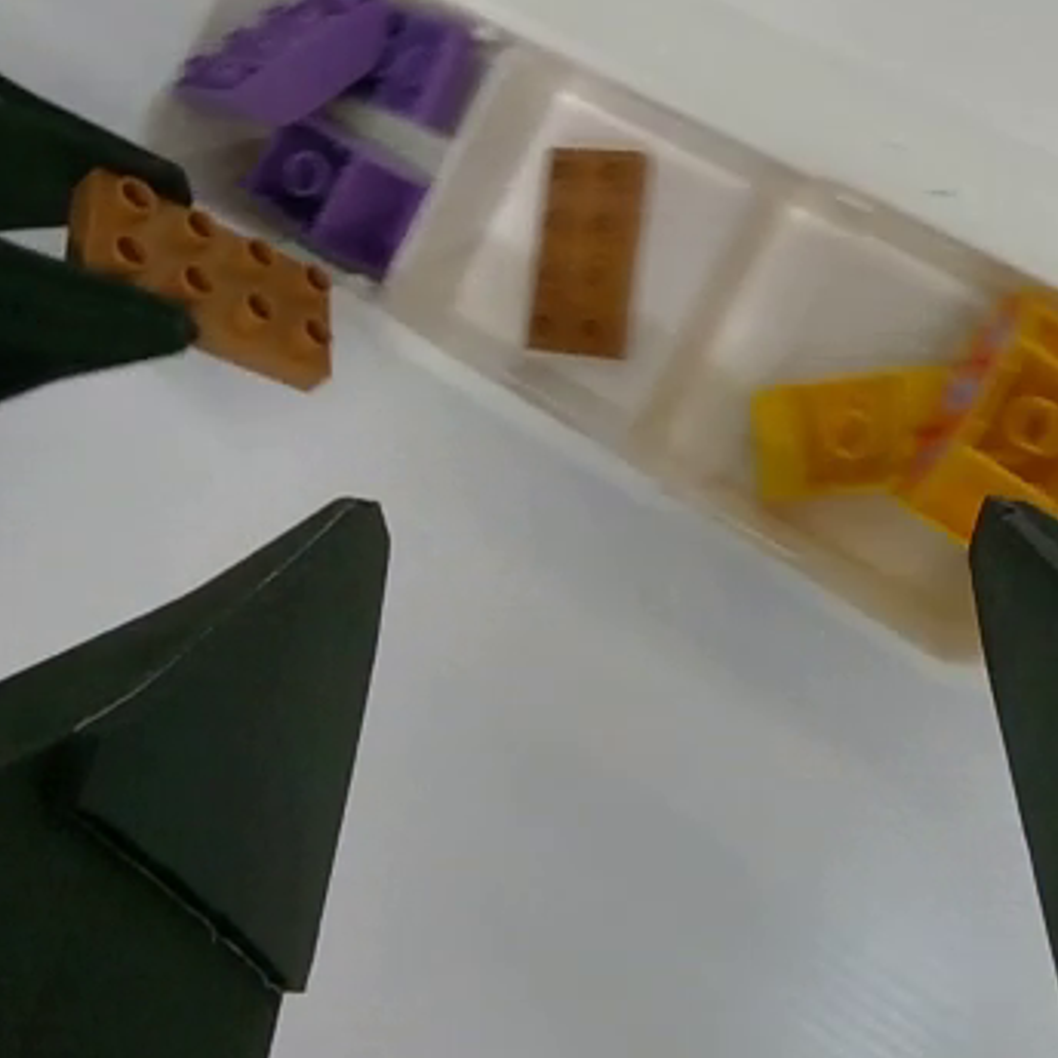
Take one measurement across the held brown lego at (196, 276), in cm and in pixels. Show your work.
True span ≈ 6.4 cm
Edges: (71, 214), (329, 343)
Span in the image = sqrt((329 - 71)^2 + (343 - 214)^2) = 288 px
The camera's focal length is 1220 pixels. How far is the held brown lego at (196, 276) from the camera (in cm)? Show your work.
Depth = focal length * true span / span in the image = 1220 * 6.4 / 288 = 27.1 cm
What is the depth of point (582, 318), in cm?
36.4
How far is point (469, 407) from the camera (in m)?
0.390
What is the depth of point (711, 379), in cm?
36.3
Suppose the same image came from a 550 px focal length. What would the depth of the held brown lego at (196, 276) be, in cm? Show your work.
Depth = focal length * true span / span in the image = 550 * 6.4 / 288 = 12.2 cm
